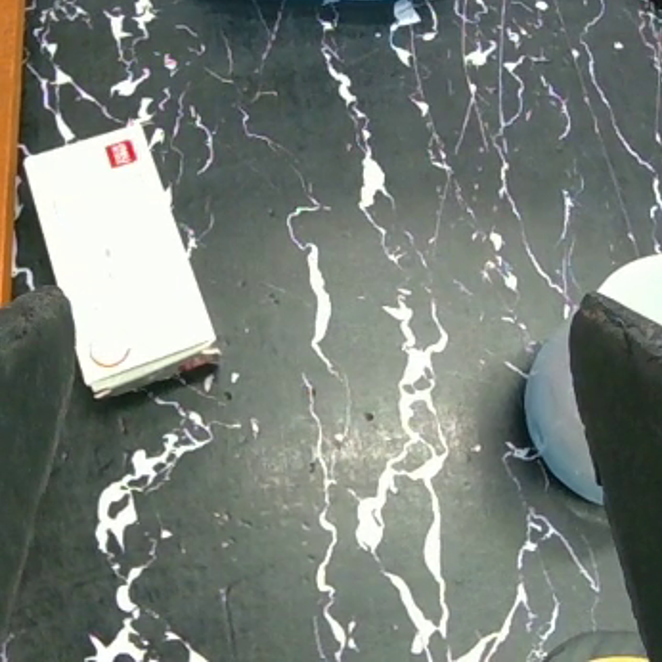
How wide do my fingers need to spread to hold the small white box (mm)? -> Around 55 mm.
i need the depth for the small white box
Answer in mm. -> Around 350 mm.
